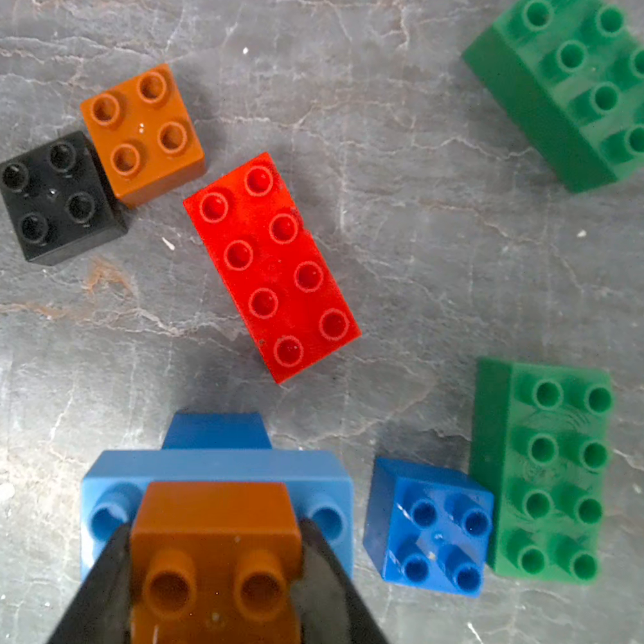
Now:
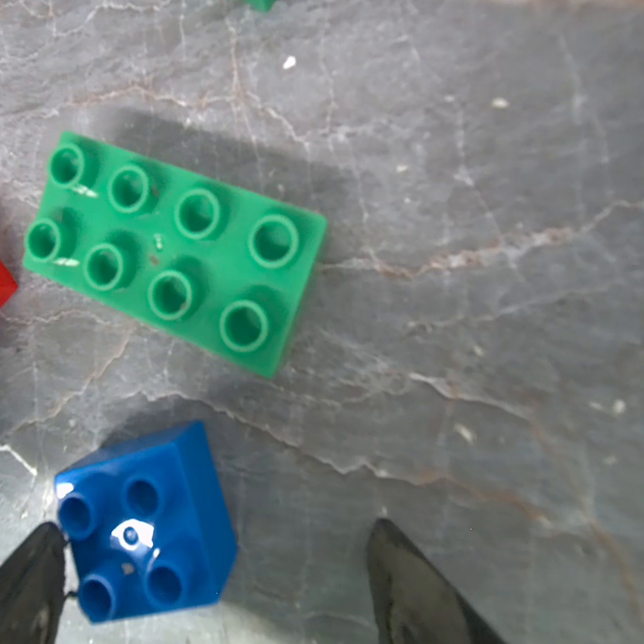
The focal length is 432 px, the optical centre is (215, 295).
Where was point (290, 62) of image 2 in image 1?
[582, 234]
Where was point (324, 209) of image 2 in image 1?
[584, 336]
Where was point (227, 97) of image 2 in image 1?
[537, 241]
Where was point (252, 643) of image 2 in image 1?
[481, 606]
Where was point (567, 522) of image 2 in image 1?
out of view
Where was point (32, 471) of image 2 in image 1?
hidden
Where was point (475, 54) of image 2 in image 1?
out of view
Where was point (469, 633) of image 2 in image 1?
on the gripper
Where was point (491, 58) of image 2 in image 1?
out of view
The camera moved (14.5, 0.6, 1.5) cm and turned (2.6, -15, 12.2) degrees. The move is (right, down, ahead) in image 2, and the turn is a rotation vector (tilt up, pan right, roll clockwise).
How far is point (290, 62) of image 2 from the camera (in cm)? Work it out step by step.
Same point in image 1: (582, 234)
Lens distortion: small, but non-square pixels can throw off triangulation
Depth by eye ~ 10.5 cm
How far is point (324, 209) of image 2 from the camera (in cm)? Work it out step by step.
Same point in image 1: (584, 336)
Lens distortion: small
Corrected for the turn = (584, 336) rotated by (-2.6, 15, -12.2) degrees = (847, 252)
Shift in x = 847 - 324 = 523 px
Pixels from centre = 847 - 215 = 632 px
Depth = (focal length * move right - pixels from centre * move ahead) / shift = (432 * 14.5 - 632 * 1.5) / 523 = (6264 - 948) / 523 = 5316 / 523 = 10.2 cm
